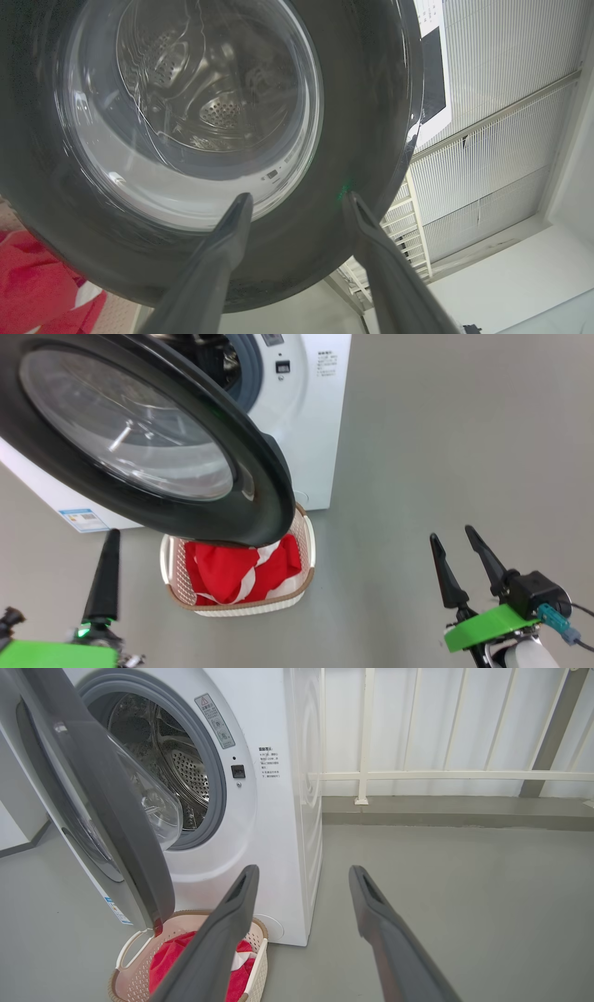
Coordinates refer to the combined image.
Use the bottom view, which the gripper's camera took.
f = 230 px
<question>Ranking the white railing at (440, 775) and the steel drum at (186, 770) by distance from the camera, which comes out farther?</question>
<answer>The white railing</answer>
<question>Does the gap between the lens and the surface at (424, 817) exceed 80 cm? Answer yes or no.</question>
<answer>Yes</answer>
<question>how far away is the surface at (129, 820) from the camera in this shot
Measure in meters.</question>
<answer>0.200 m</answer>
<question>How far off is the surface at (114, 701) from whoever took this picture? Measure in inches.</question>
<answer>16.3 in</answer>
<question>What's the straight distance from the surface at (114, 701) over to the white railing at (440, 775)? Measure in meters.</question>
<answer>1.252 m</answer>
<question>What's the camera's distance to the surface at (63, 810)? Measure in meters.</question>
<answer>0.450 m</answer>
